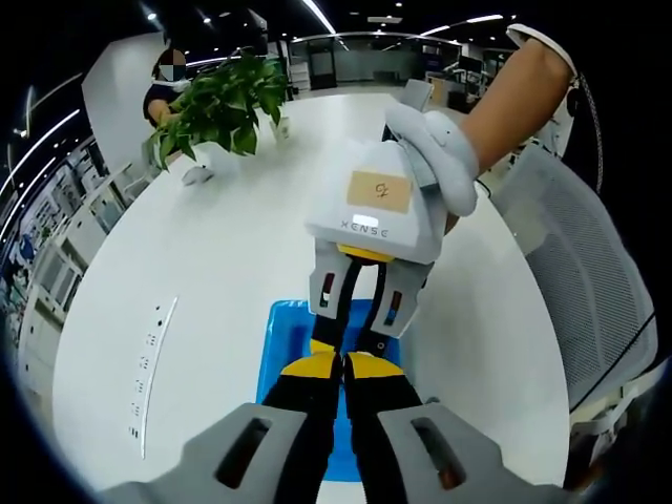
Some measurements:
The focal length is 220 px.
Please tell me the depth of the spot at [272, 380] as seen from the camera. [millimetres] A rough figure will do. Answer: Approx. 173 mm
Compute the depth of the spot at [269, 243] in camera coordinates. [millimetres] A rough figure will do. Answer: Approx. 344 mm
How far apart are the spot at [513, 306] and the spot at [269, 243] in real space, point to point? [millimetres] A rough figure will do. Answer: Approx. 379 mm
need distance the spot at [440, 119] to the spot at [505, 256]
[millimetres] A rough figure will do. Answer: Approx. 309 mm
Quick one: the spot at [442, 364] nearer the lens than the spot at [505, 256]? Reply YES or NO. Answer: YES
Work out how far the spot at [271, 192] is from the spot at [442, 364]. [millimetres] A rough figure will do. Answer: Approx. 436 mm
